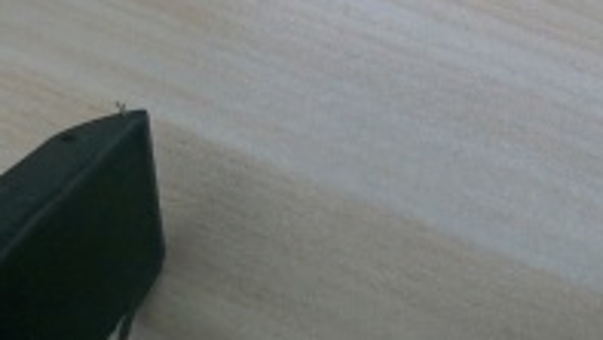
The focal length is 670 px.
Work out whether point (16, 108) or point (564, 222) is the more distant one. Point (16, 108).
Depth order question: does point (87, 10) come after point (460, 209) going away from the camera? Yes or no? Yes.
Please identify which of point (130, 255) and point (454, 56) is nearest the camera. Point (130, 255).
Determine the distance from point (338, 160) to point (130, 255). 3.8 cm.
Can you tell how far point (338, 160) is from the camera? 10.7 cm.
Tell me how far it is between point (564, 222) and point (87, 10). 9.0 cm.
